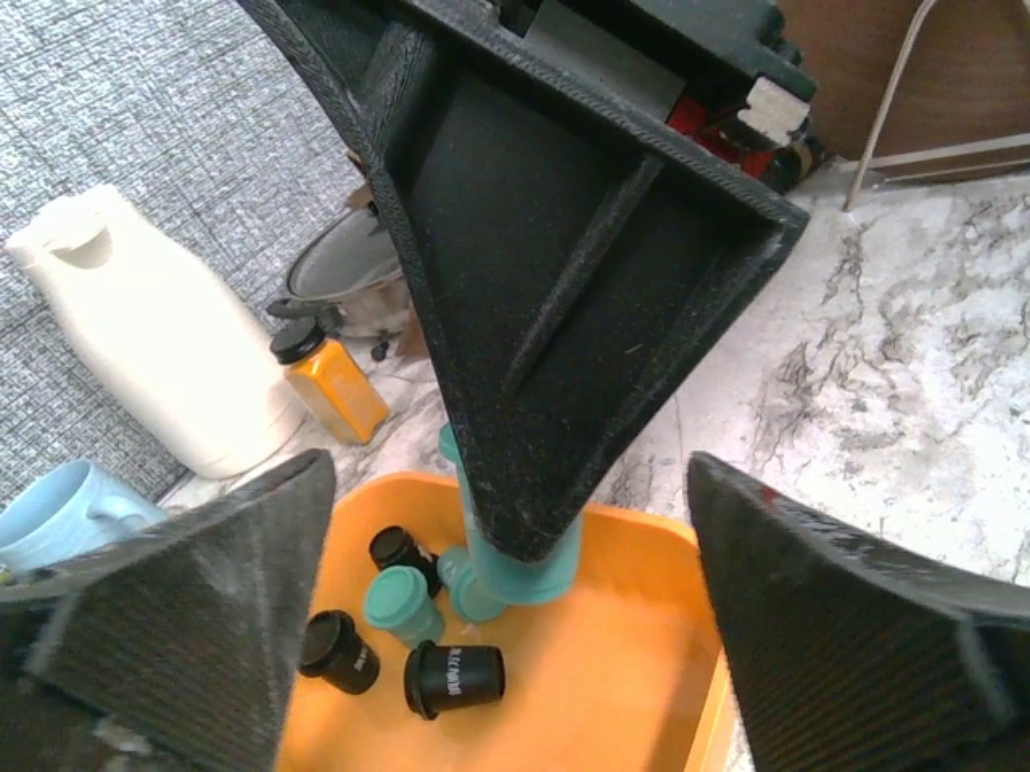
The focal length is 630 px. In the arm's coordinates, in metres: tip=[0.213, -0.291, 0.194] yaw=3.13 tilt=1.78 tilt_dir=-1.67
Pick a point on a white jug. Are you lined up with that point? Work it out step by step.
White jug: pixel (163, 333)
Where the gripper would land if lowered straight down: (678, 771)
Error right in the picture ≈ -0.315 m
Error up in the picture ≈ 0.312 m
Picture right, in the arm's axes = (cos(yaw), sin(yaw)) = (cos(3.13), sin(3.13)) = (-1.000, 0.012)
Picture up, in the arm's axes = (-sin(yaw), cos(yaw)) = (-0.012, -1.000)
Move = error right · picture right + error up · picture up = -0.315 · (-1.000, 0.012) + 0.312 · (-0.012, -1.000) = (0.311, -0.316) m
Goal = tip + move = (0.213, -0.291) + (0.311, -0.316) = (0.524, -0.607) m
Length of the move = √(0.311² + (-0.316)²) = 0.443 m
Lined up (within 0.02 m)? 0.443 ≥ 0.02, so no
